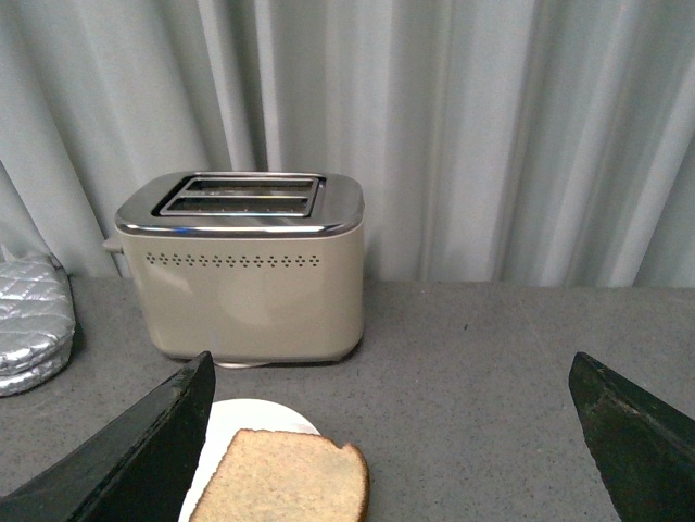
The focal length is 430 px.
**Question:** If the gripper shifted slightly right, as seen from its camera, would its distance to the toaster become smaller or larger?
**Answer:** larger

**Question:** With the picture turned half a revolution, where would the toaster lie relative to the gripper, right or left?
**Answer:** right

